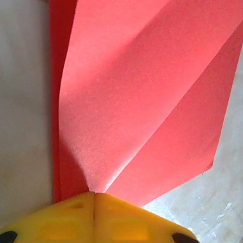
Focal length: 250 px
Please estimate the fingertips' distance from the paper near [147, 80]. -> 50 millimetres
